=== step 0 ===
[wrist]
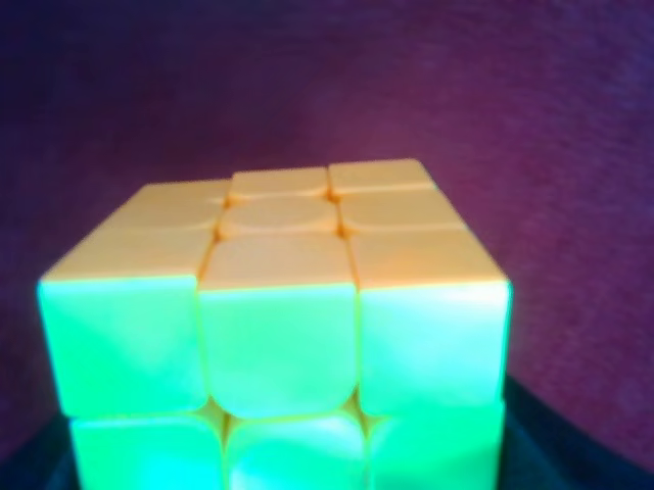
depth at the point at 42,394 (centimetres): 23.0
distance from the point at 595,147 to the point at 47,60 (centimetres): 18.7
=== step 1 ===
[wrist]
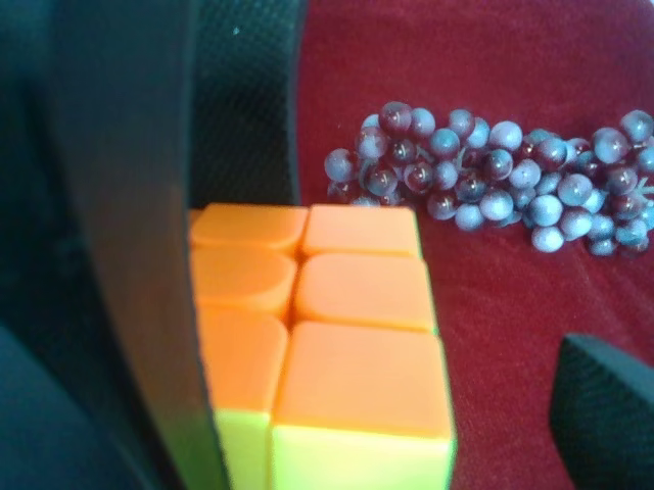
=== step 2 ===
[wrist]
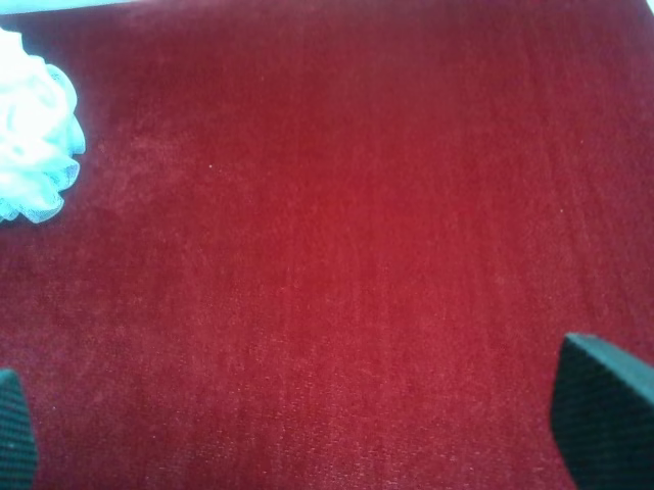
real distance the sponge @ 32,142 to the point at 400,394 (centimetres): 28.6
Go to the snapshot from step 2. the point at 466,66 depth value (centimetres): 52.0
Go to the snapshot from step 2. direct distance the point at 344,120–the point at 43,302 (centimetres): 25.4
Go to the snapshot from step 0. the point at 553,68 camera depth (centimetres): 21.5
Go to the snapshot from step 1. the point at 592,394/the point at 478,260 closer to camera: point at 592,394
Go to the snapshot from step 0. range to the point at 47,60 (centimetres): 20.7
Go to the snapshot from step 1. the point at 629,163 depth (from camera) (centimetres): 34.3
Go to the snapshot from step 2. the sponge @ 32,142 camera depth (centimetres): 41.3
